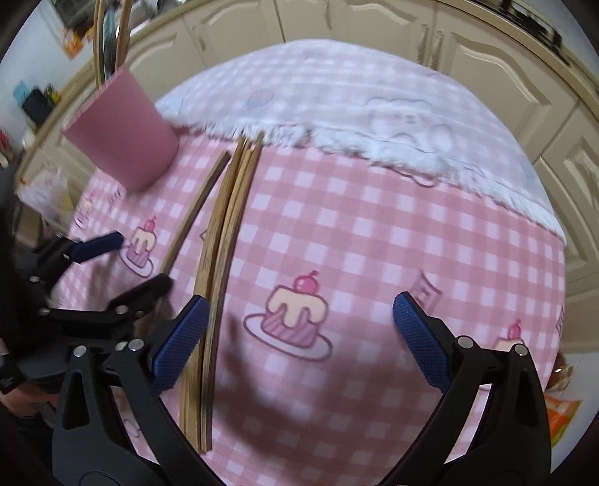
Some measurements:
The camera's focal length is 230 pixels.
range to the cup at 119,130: 0.130 m.
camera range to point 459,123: 0.159 m.
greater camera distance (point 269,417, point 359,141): Point 359,141.
